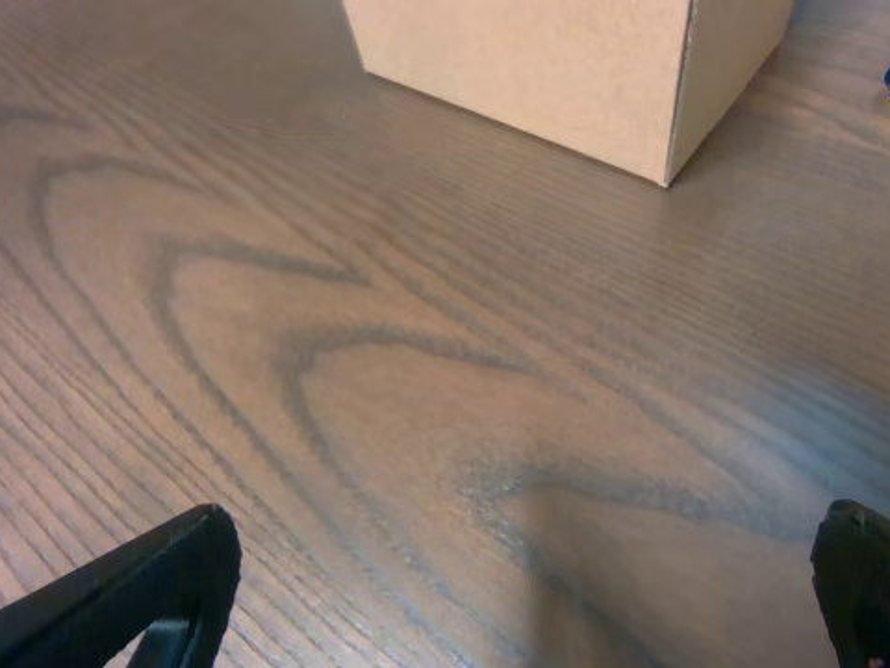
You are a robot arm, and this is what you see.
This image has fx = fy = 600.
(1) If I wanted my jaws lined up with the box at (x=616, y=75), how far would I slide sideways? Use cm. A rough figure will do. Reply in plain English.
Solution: 4cm right to line up with the box at (x=616, y=75).
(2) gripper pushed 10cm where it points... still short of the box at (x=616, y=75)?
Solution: Yep
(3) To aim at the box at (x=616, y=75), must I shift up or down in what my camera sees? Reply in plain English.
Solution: Up in the wrist-cam view.
